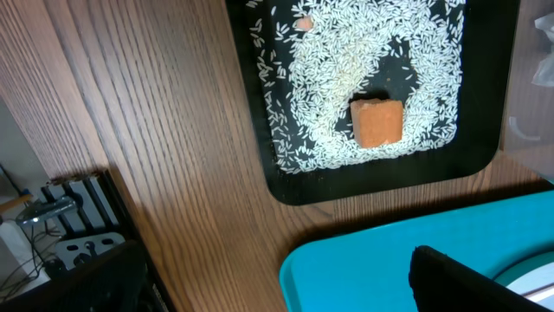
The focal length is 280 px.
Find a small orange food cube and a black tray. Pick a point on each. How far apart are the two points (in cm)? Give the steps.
Small orange food cube: pixel (377, 113), depth ~ 22.2 cm
Black tray: pixel (453, 161), depth ~ 26.3 cm
Gap in the image plane ~ 9.4 cm
Depth gap = 26.3 - 22.2 = 4.1 cm
Straight-line distance = sqrt(gap in the image plane**2 + depth gap**2) = sqrt(9.4**2 + 4.1**2) = 10.3 cm
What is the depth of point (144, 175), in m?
0.264
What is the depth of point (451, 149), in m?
0.261
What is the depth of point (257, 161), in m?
0.262
